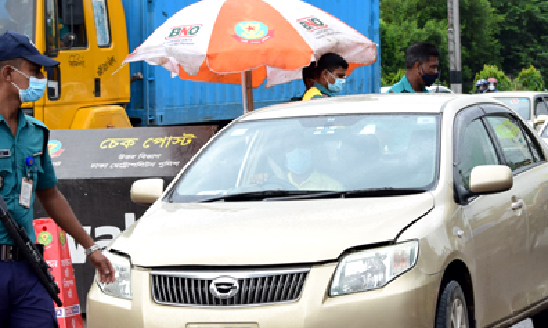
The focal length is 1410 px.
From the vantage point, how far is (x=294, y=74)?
14578 mm

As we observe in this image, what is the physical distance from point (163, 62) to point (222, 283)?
679 cm

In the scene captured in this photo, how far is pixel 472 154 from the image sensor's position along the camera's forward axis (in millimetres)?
7661

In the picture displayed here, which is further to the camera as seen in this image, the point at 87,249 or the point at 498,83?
the point at 498,83

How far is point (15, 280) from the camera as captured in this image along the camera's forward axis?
538cm

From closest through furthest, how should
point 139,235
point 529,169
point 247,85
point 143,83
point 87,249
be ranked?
1. point 87,249
2. point 139,235
3. point 529,169
4. point 247,85
5. point 143,83

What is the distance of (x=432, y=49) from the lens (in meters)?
11.1

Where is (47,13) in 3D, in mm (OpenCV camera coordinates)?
(-2198, -1465, 13892)

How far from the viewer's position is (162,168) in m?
9.97

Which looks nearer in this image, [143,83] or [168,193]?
[168,193]

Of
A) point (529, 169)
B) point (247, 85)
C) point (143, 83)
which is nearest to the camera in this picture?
point (529, 169)

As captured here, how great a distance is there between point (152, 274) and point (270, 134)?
155 cm

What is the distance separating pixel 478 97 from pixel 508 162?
48 centimetres

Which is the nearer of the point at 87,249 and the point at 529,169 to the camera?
the point at 87,249

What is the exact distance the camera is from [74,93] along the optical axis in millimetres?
14066

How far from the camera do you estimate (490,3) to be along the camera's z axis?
63571 mm

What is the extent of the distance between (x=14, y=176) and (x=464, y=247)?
244 cm

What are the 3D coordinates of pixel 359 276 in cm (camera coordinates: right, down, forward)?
(38, 51, 634)

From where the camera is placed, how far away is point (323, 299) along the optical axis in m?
6.25

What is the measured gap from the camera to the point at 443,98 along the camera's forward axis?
7.97 m

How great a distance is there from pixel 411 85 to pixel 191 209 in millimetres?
4245

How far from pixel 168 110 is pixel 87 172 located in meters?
4.92

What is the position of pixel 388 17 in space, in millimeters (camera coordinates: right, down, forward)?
(4451, -5716, 55025)
